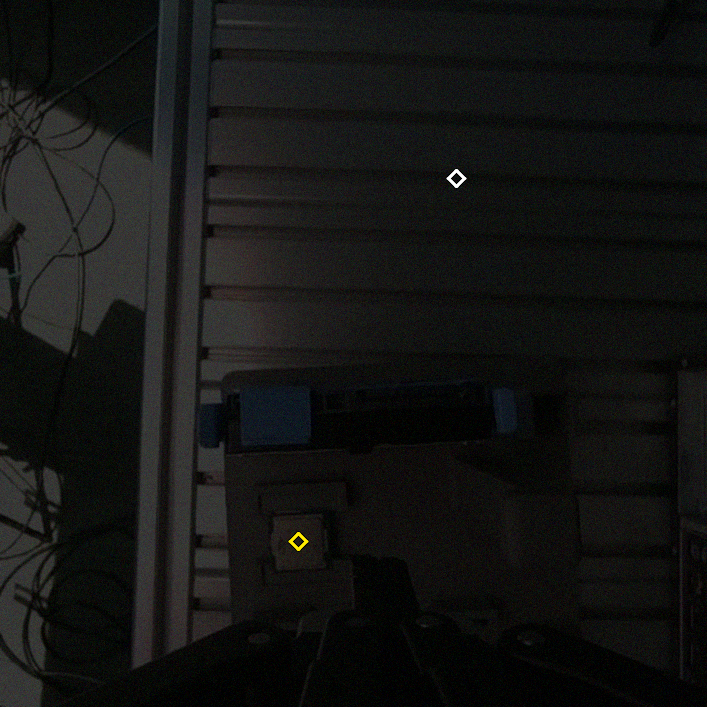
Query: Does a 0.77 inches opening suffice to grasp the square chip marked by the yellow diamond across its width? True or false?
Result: false
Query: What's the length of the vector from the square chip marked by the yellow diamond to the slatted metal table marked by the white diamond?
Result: 10.0 inches
